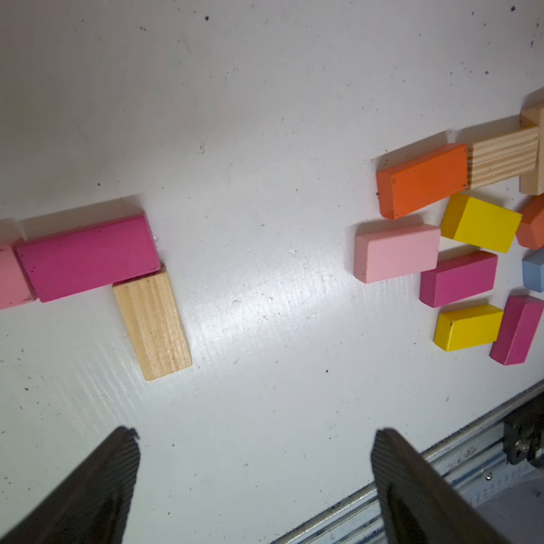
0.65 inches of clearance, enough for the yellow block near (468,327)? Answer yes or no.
no

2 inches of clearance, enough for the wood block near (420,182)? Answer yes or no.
yes

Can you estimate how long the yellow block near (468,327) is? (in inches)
2

